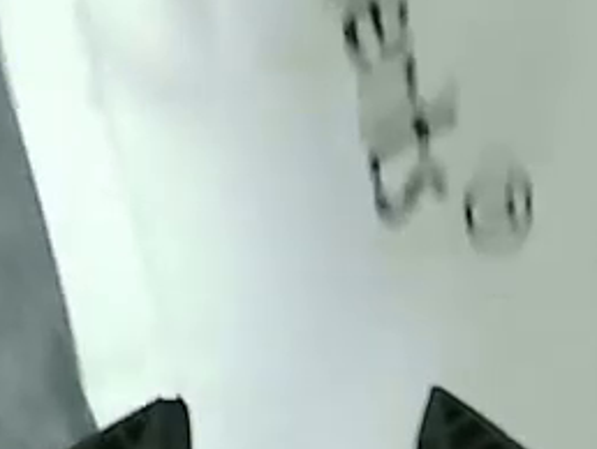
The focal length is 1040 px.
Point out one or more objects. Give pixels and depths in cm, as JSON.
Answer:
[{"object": "white shirt", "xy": [558, 214], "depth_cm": 20.2}]

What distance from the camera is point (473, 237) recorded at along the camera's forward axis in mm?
203

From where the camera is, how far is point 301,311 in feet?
0.67

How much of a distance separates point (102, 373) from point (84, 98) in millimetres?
55

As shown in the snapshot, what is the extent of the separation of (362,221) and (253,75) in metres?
0.04

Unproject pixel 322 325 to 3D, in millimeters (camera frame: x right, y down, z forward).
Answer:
(5, 20, 204)

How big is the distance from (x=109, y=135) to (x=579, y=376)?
10.2cm

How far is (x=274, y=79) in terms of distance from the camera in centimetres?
20.3

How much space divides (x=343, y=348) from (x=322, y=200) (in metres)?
0.03

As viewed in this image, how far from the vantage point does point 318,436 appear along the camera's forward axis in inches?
8.09

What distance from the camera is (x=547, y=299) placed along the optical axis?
7.98 inches

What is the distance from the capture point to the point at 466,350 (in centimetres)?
20.4

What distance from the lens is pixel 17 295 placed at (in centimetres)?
20.7

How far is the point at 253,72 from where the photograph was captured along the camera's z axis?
0.20 metres

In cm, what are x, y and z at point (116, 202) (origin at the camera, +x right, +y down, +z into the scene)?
(-3.6, -0.4, 20.5)
